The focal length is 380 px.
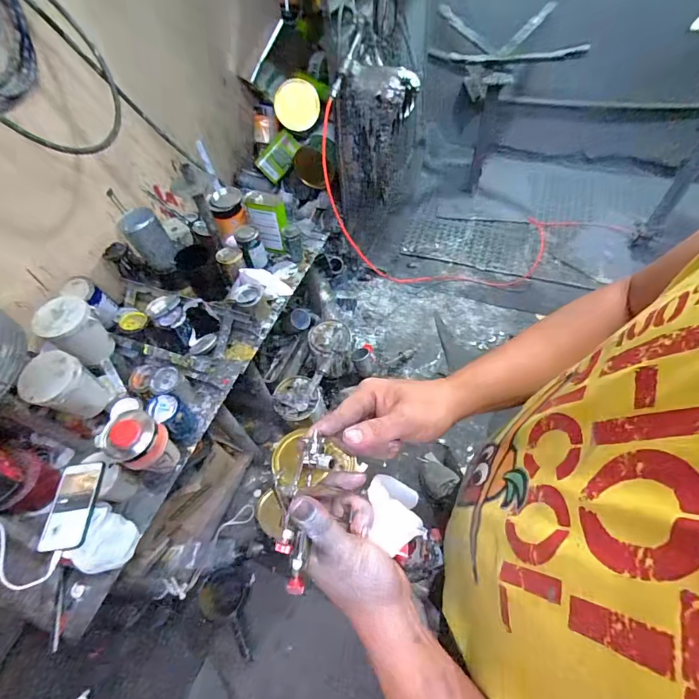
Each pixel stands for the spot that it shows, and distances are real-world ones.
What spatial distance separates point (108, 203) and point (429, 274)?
4.390 feet

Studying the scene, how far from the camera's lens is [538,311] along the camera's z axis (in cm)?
171.9

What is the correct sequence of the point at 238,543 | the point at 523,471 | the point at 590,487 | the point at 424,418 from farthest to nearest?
the point at 238,543 → the point at 424,418 → the point at 523,471 → the point at 590,487

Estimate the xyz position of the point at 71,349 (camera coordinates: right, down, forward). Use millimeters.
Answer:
(-619, 1, 855)

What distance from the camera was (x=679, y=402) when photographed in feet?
0.660

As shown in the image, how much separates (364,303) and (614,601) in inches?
66.07

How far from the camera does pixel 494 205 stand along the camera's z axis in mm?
2134

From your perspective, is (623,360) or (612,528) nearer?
(612,528)

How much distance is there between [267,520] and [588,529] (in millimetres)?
1043

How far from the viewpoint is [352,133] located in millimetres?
1308

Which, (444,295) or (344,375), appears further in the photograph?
(444,295)

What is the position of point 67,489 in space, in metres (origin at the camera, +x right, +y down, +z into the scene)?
(-0.546, 0.271, 0.744)

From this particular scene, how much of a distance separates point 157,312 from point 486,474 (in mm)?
938

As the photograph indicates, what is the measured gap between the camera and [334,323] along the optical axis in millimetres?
1511

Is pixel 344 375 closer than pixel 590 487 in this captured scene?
No

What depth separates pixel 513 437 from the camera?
33.8 centimetres

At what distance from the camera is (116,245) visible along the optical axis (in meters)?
1.111

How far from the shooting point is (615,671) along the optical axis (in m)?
0.174

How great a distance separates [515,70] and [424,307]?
1.080m

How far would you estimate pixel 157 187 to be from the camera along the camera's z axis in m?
1.222

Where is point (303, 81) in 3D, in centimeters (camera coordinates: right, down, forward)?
(-16.4, -95.3, 136.3)

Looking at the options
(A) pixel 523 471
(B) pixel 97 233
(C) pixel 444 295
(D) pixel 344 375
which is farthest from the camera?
(C) pixel 444 295

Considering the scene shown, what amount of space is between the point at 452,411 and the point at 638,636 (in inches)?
8.00
